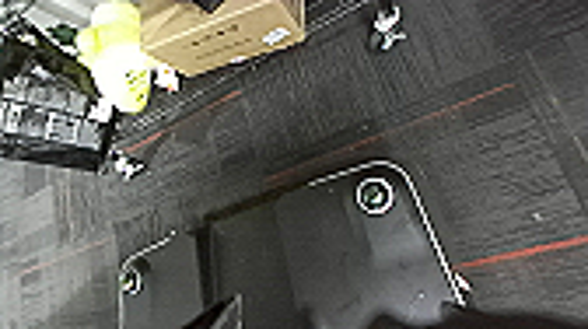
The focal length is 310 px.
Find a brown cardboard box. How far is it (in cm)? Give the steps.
Pixel: (194, 40)
Edges: (141, 38), (302, 38)
Size in pixels = 302 - 141 = 161 px
Physical size ≈ 32.8 cm
Distance = focal length · physical size / size in pixels = 310 · 32.8 / 161 = 63.2 cm
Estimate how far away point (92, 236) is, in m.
1.14
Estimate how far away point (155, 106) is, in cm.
81.1
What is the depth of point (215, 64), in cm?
69.9
